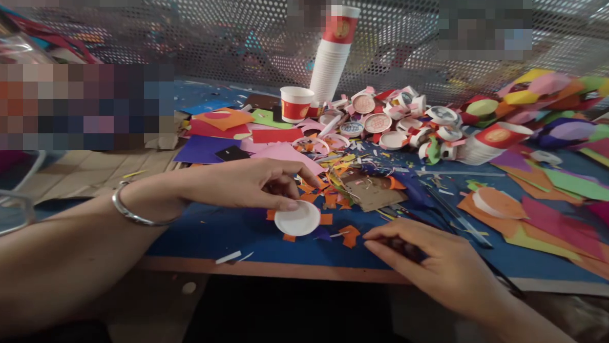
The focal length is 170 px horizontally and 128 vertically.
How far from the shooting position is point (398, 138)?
1.201 feet

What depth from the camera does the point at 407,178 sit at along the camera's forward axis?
0.294 meters

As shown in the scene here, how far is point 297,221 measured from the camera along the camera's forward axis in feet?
0.639

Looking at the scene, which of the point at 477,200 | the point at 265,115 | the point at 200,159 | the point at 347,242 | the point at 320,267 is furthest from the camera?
the point at 265,115

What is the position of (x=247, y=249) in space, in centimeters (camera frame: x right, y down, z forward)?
(-6.8, 12.4, 19.1)

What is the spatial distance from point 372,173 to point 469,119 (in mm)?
452

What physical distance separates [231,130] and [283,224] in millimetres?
268

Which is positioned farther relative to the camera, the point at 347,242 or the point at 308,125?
the point at 308,125

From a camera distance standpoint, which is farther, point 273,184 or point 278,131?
point 278,131

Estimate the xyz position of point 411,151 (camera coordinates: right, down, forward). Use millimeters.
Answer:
(237, -58, 381)

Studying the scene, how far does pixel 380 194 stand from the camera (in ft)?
0.895

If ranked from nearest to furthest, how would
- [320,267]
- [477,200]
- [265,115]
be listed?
1. [320,267]
2. [477,200]
3. [265,115]

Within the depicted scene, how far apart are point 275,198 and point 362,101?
1.153ft

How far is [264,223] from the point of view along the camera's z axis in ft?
0.706

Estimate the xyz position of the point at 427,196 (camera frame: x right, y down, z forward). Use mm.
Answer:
(197, 52, 274)

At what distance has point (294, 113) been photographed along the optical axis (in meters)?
0.358

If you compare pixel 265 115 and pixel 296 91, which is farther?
pixel 265 115

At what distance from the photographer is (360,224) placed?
0.235 metres

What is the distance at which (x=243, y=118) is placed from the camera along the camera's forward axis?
366mm

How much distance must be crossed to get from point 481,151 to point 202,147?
53.4 centimetres

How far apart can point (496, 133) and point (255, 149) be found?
1.475ft

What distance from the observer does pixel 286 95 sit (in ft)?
1.099

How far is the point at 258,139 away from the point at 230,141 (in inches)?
2.16
